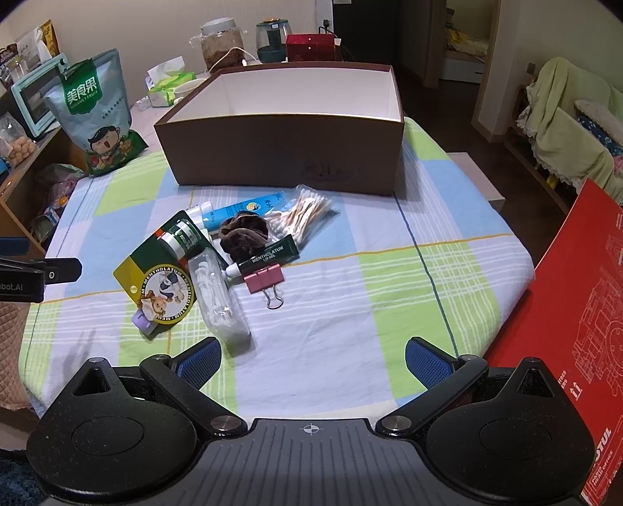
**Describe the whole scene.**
A table with a checked cloth holds a large open brown box and a small pile of items, including tubes, cotton swabs and a binder clip. A red panel with white line drawings stands to the right, and a doorway and a seat draped in pale green fabric are in the background. Black gripper parts with blue pads are visible along the bottom.

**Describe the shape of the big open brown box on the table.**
The box is rectangular.

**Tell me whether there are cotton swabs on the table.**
Yes, there are cotton swabs on the table.

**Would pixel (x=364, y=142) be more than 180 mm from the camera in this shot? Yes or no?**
Yes

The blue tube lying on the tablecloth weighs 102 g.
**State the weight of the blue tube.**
102 g

